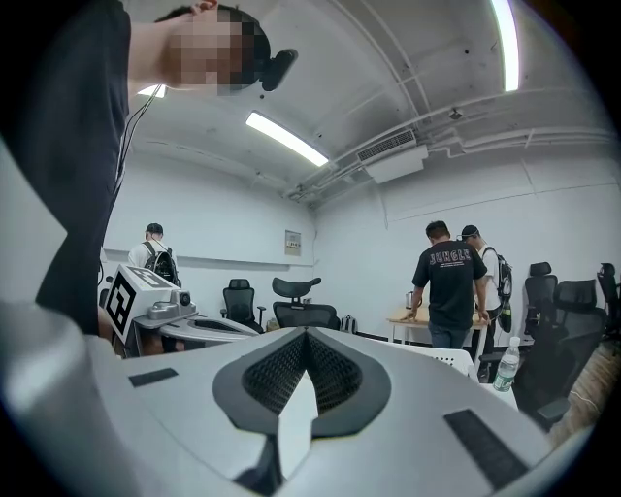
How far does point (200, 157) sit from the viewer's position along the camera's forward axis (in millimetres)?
1936

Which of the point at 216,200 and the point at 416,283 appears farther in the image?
the point at 216,200

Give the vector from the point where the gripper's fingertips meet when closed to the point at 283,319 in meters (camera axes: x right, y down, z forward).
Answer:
(-0.185, 0.486, 1.032)

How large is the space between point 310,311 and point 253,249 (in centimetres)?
204.8

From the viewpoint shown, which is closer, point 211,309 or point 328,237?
point 211,309

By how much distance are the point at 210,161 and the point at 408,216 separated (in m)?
3.67

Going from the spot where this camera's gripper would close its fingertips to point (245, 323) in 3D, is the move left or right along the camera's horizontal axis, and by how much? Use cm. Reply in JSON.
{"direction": "left", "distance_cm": 99.1}

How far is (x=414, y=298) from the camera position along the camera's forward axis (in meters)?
1.08

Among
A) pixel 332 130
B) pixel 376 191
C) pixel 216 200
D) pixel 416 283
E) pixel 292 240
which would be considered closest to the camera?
pixel 416 283

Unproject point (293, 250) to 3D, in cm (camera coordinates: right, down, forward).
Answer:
(-31.6, -7.5, 336.1)

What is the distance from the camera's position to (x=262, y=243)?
2858mm

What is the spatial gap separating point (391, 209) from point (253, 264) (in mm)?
2855

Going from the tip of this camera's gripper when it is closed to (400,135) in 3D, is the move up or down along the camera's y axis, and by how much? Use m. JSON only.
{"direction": "up", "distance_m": 1.695}

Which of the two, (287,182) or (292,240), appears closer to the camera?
(287,182)

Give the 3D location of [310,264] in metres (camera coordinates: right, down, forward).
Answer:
(0.071, 0.261, 3.673)

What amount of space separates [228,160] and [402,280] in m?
3.58

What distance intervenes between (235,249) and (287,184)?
5.577 ft

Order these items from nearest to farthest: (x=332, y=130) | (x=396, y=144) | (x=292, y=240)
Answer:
(x=396, y=144) → (x=332, y=130) → (x=292, y=240)

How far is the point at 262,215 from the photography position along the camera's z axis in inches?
114.69

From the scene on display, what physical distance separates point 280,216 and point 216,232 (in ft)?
4.67

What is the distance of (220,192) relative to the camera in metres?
2.35

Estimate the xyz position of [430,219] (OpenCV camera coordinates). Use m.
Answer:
(2.049, -0.573, 1.987)

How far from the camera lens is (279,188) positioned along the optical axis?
3198 millimetres

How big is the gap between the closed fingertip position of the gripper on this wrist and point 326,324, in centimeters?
104.2

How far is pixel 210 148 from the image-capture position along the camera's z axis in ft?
5.92

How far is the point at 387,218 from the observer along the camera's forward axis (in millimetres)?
2544

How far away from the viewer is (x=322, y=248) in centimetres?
365.7
